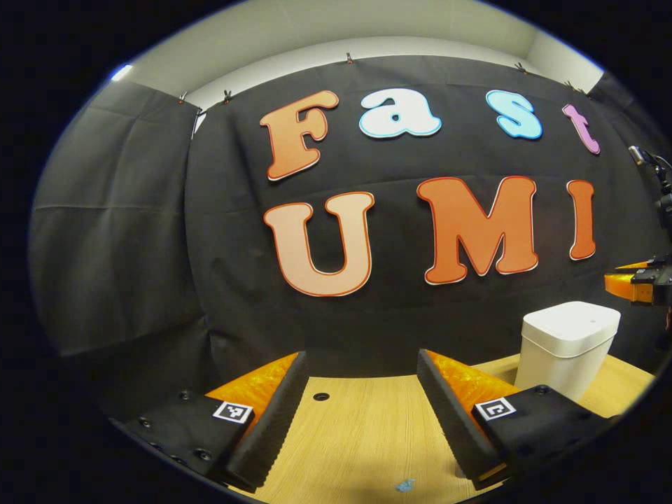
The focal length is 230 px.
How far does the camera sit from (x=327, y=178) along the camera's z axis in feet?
1.984

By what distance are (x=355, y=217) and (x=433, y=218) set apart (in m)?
0.203

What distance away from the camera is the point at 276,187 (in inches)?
25.52

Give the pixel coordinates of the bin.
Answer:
(567, 342)

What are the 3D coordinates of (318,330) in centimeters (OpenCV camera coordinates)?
(-5.6, 25.8, 61.9)

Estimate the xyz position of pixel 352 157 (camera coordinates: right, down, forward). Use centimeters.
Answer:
(4.1, -30.4, 58.6)

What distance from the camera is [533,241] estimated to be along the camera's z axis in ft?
1.481

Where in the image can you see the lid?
(571, 315)

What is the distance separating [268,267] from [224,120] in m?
0.773

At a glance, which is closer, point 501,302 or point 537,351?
point 537,351

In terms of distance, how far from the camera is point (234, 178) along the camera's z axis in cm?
69.4

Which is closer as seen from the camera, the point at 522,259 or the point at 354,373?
the point at 522,259

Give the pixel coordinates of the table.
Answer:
(360,433)

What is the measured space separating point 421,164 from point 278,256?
1.634 feet

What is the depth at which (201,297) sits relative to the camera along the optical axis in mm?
620

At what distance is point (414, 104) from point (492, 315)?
2.499ft

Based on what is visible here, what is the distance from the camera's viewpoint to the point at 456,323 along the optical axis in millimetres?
517

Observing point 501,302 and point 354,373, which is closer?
point 501,302

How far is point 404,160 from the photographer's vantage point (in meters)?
0.544

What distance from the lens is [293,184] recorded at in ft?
2.075
